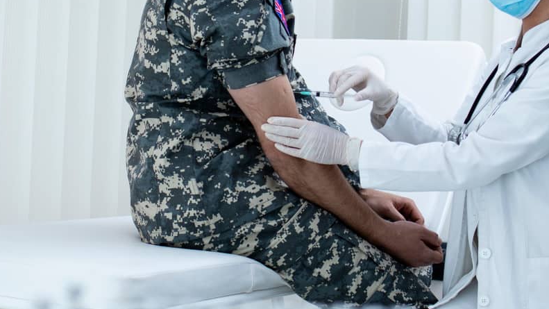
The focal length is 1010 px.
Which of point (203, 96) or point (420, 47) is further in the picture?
point (420, 47)

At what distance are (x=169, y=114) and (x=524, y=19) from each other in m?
0.73

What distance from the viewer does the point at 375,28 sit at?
3.39 metres

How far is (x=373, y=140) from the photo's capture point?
6.24 feet

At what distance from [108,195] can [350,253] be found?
0.91 m

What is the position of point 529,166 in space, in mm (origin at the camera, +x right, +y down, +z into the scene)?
(434, 19, 1718)

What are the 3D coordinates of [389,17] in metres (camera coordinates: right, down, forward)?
(0.38, -0.46, 3.36)

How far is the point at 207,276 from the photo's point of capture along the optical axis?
60.7 inches

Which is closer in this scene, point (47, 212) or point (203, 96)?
point (203, 96)

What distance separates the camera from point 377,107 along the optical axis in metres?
2.10

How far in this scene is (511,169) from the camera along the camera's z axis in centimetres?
167

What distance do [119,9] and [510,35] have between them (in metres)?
1.18

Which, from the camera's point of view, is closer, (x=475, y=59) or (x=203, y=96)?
(x=203, y=96)

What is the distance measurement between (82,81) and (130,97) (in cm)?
55

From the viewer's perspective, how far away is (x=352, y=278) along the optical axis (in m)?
1.74

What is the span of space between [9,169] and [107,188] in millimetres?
356

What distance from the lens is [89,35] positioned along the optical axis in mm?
2341

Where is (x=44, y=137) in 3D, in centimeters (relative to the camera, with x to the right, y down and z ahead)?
(-52, -4, 224)

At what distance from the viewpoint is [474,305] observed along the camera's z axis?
1821mm

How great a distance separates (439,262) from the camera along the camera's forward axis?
6.24 feet

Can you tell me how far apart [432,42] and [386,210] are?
60 centimetres
